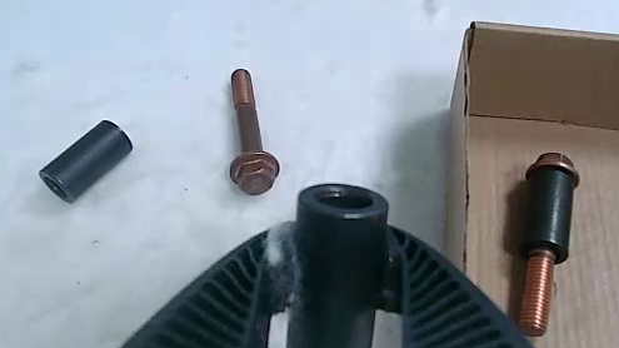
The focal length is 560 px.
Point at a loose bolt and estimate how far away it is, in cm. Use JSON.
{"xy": [248, 133], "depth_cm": 25.4}
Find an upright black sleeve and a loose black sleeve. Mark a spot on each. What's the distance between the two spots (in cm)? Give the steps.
Upright black sleeve: pixel (337, 269), depth ≈ 11.8 cm
Loose black sleeve: pixel (85, 159), depth ≈ 23.5 cm
Gap across the image ≈ 11.1 cm
Depth gap = 23.5 - 11.8 = 11.7 cm
Total distance = sqrt(gap across the image^2 + depth gap^2) = sqrt(11.1^2 + 11.7^2) = 16.1 cm
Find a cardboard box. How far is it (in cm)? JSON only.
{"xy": [602, 76], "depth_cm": 23.8}
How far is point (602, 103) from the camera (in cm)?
25.0
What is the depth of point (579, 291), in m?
0.210
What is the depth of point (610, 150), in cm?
25.5
